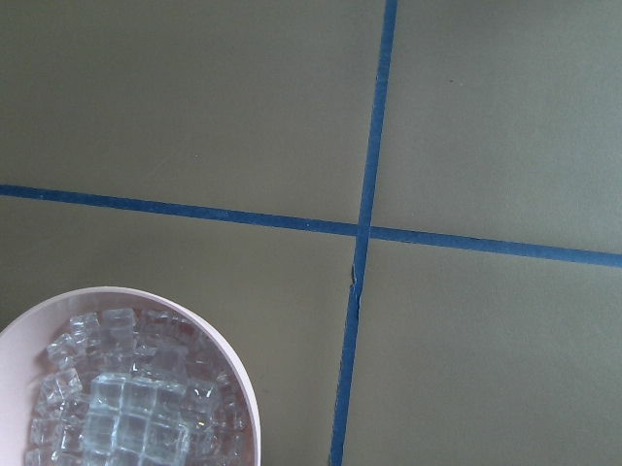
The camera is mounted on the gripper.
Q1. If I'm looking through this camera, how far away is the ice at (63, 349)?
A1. 33.4 cm

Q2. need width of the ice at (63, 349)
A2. 2.2 cm

